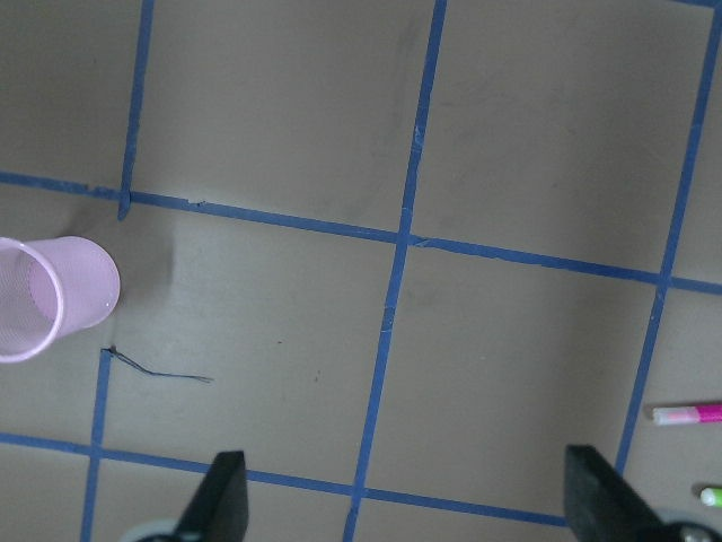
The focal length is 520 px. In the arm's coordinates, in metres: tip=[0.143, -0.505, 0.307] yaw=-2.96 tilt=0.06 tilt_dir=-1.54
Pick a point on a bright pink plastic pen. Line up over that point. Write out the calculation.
Bright pink plastic pen: at (703, 412)
Where the gripper would land: (374, 317)
Error right in the picture ≈ 0.300 m
Error up in the picture ≈ -0.095 m
Picture right, in the arm's axes = (cos(yaw), sin(yaw)) = (cos(-2.96), sin(-2.96)) = (-0.984, -0.181)
Picture up, in the arm's axes = (-sin(yaw), cos(yaw)) = (0.181, -0.984)
Move = error right · picture right + error up · picture up = 0.300 · (-0.984, -0.181) + (-0.095) · (0.181, -0.984) = (-0.312, 0.039) m
Target = tip + move = (0.143, -0.505) + (-0.312, 0.039) = (-0.169, -0.466) m
Distance to move = √((-0.312)² + 0.039²) = 0.314 m
Lined up before the move (within 0.02 m)? 0.314 ≥ 0.02, so no
